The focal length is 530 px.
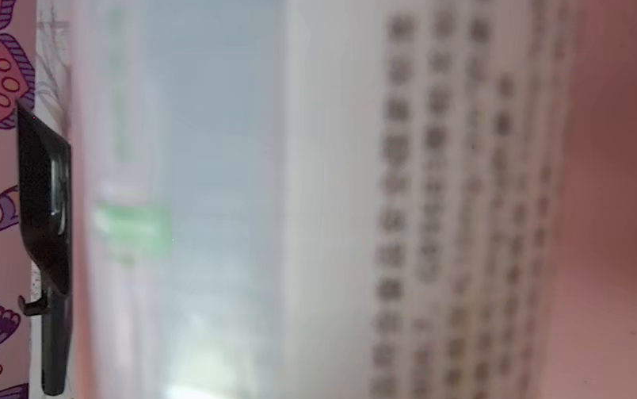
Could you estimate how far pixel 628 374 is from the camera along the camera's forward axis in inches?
6.07

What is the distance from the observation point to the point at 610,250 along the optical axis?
0.160 metres

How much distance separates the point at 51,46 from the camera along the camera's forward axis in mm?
440

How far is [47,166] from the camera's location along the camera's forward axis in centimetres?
41.2

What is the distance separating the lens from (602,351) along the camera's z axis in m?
0.160

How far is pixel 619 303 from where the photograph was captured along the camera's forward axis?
6.21 inches
